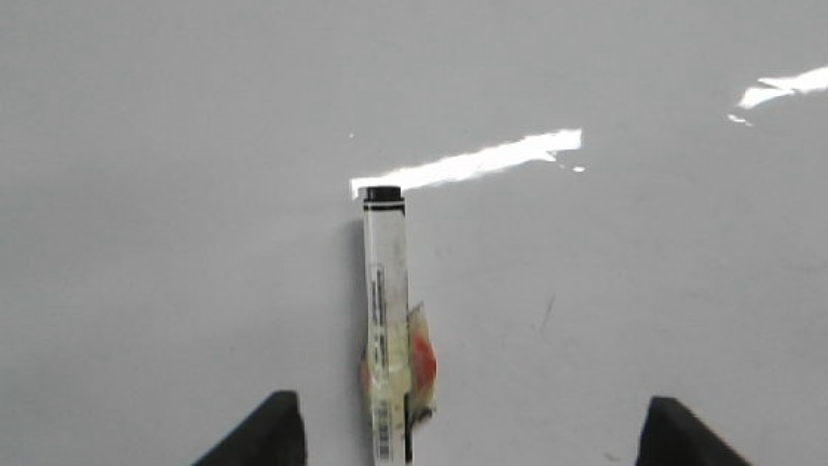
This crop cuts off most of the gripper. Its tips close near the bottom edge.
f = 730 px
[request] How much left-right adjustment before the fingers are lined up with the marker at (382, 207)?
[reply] 3.1 centimetres to the left
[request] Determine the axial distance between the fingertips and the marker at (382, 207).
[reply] Roughly 15.3 centimetres
